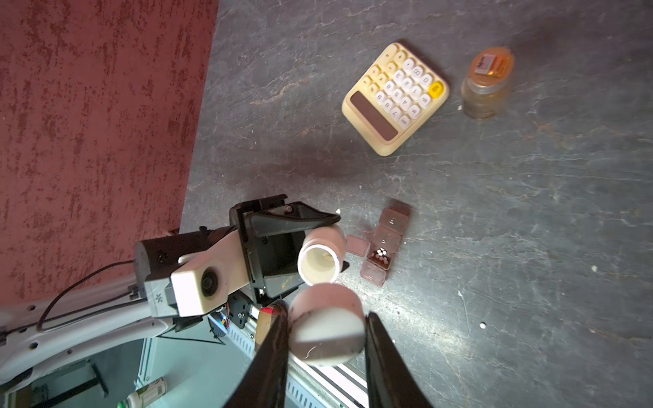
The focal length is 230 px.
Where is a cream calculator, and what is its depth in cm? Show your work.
Location: (400, 91)
Opposite edges: (366, 72), (419, 126)
Size in the image = sqrt((419 - 366)**2 + (126 - 72)**2) = 76 px
Physical size ~ 12.6 cm
Depth = focal length * physical size / size in the image = 230 * 12.6 / 76 = 38.1 cm
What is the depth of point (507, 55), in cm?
22.6
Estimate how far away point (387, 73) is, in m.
0.363
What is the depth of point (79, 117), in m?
0.517
